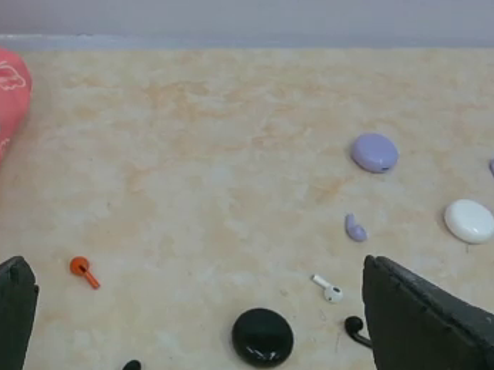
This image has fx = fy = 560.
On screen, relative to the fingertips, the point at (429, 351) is lower.
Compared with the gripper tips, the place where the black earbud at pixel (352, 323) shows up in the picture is lower.
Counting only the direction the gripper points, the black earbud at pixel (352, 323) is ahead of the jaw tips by 138 mm.
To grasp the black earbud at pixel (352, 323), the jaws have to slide right.
